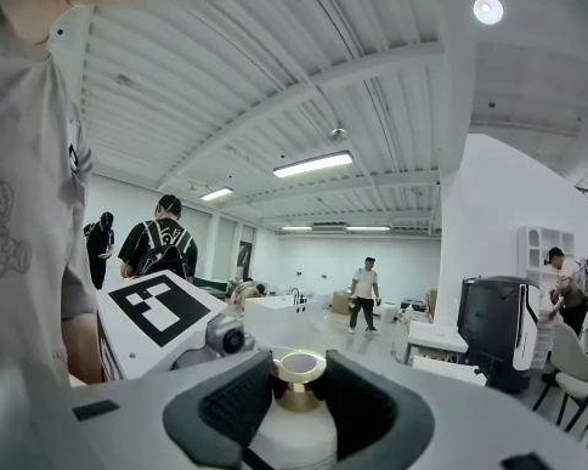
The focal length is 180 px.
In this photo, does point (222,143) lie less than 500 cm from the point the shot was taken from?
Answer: Yes
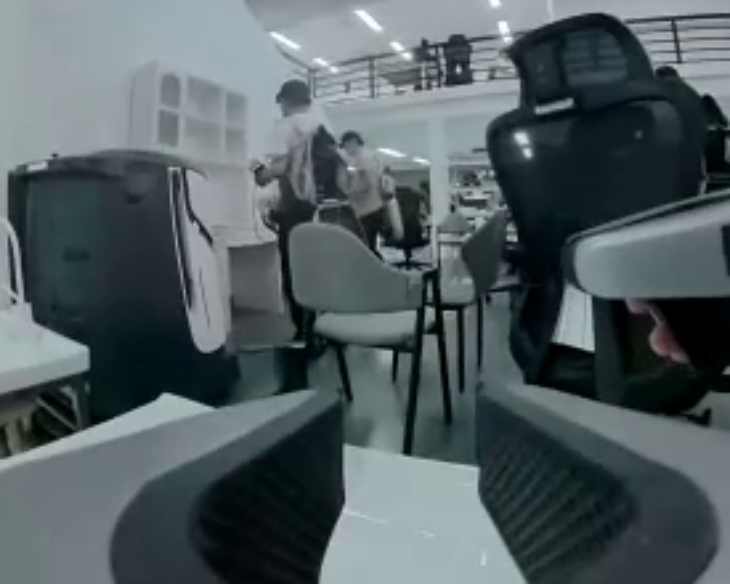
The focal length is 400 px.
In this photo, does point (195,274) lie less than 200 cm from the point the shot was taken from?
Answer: Yes
